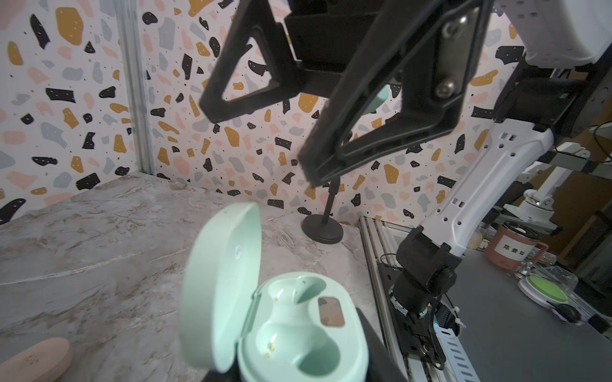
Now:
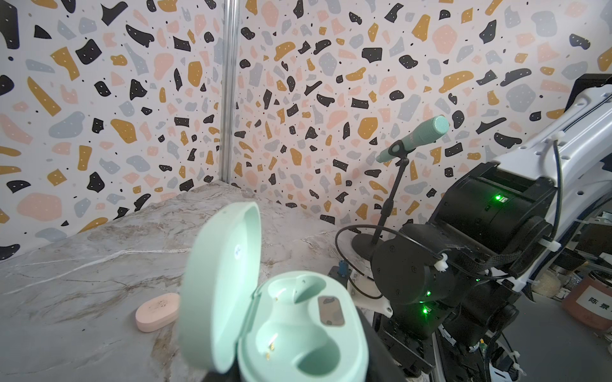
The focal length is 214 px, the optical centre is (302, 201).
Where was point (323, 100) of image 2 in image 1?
[255, 68]
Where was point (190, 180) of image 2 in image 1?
[93, 175]
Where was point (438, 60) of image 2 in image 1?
hidden
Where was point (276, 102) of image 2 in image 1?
[200, 71]
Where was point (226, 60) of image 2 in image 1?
[121, 11]
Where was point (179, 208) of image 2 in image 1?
[75, 213]
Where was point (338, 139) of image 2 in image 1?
[279, 114]
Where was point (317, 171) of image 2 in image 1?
[259, 152]
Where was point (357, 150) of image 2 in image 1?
[299, 125]
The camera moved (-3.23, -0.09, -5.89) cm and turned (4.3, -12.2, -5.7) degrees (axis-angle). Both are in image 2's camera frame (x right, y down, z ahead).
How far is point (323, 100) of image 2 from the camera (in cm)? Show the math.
Same point in image 1: (255, 68)
Lens distortion: small, but non-square pixels can throw off triangulation
Depth ≈ 67.7 cm
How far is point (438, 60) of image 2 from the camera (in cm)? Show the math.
Same point in image 1: hidden, so can't triangulate
Depth ≈ 55.5 cm
